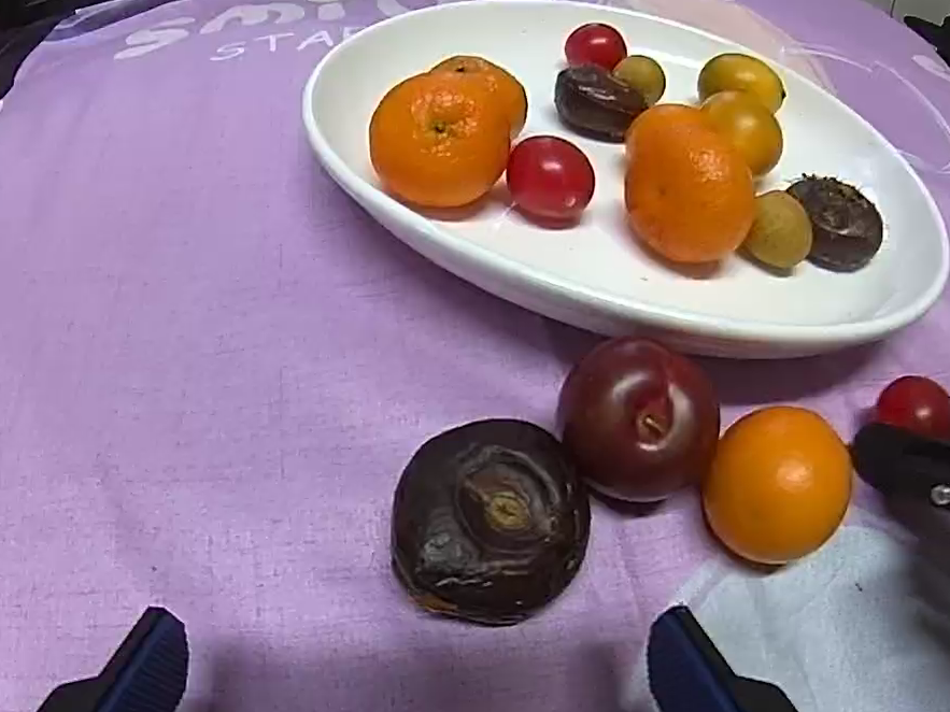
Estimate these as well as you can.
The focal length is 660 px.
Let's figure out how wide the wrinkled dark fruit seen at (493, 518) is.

It measures about 4.2 centimeters.

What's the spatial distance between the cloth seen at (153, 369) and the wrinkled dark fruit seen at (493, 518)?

Estimated: 10.9 centimeters.

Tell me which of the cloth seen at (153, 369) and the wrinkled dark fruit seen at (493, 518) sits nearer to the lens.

the wrinkled dark fruit

